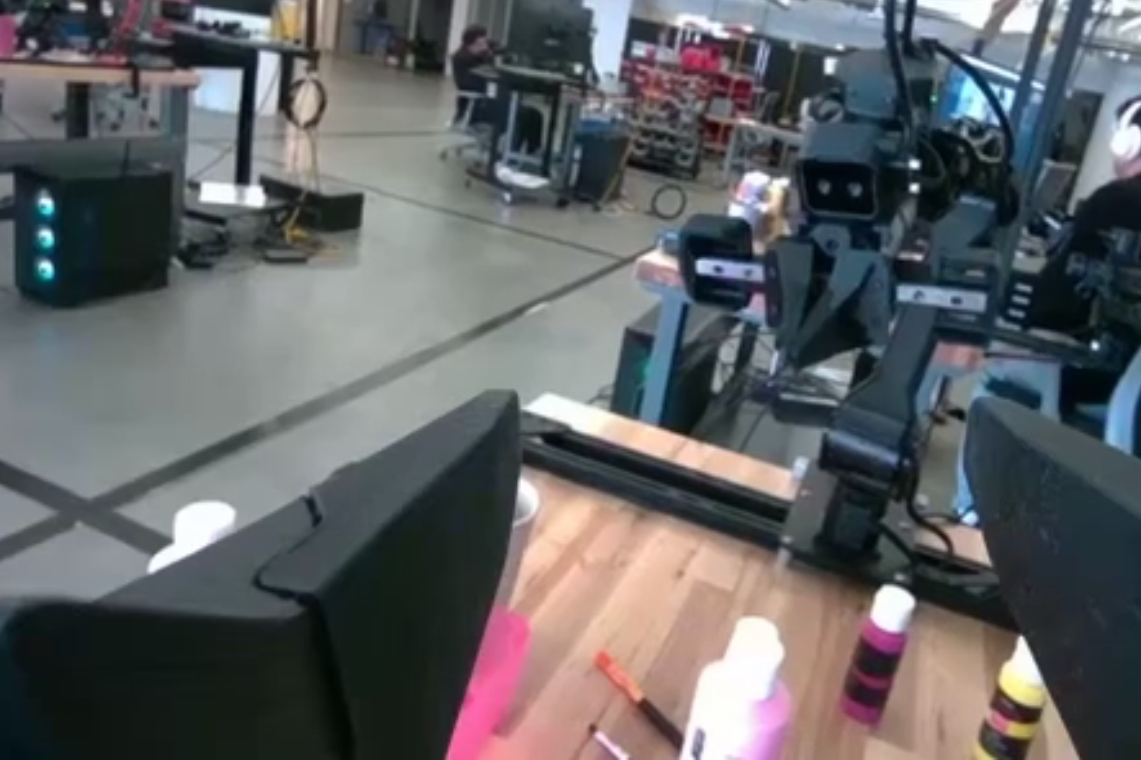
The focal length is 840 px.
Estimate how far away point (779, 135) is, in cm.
536.7
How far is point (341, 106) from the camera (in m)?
5.672
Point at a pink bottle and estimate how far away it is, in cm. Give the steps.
Pixel: (740, 699)
Edge pixels: (700, 683), (793, 705)
Size in pixels = sqrt((793 - 700)**2 + (705 - 683)**2) = 96 px
True size ~ 4.9 cm
Depth = focal length * true size / size in pixels = 840 * 4.9 / 96 = 42.9 cm
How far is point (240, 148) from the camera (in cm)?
439.9
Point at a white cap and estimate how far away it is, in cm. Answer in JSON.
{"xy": [895, 604], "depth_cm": 60.3}
